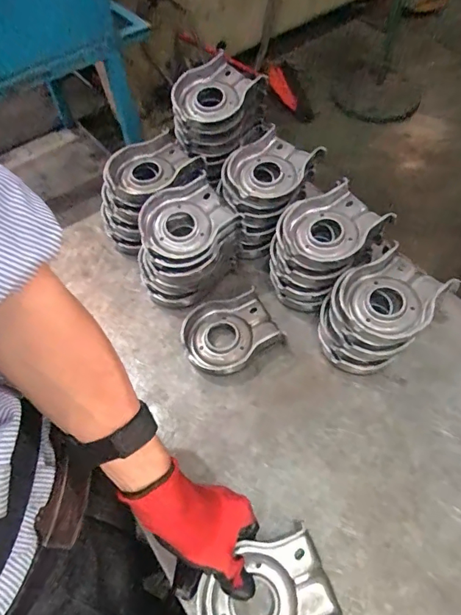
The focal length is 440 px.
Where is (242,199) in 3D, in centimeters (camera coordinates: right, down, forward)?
(1.6, -14.6, 59.6)

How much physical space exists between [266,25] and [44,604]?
249.1 cm

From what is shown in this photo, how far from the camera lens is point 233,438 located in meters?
0.515

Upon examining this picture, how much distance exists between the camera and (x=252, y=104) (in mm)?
653

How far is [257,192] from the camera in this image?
60.7 cm

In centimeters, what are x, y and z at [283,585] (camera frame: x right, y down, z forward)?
(5.1, 26.4, 41.9)

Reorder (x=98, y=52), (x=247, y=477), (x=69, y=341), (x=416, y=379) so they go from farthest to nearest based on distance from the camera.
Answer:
1. (x=98, y=52)
2. (x=416, y=379)
3. (x=247, y=477)
4. (x=69, y=341)

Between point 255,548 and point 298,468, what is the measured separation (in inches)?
4.04

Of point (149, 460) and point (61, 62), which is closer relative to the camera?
point (149, 460)

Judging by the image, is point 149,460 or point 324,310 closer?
point 149,460

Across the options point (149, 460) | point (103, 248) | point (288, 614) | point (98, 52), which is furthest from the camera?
point (98, 52)

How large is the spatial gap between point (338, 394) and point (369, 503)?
12.7 cm

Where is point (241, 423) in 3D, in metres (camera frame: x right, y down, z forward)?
(0.013, 0.138, 0.528)

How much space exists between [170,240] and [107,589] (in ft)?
1.287

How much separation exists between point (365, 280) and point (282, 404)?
18.3cm

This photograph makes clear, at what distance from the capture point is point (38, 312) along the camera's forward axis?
30.2cm

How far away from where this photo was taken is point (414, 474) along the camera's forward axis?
49.2 cm

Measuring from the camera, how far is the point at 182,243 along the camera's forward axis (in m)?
0.583

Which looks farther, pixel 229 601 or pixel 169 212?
pixel 169 212

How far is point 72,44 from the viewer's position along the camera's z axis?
1061mm

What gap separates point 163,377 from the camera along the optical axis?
571mm

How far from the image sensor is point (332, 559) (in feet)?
1.462

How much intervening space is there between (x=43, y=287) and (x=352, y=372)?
39.0 centimetres
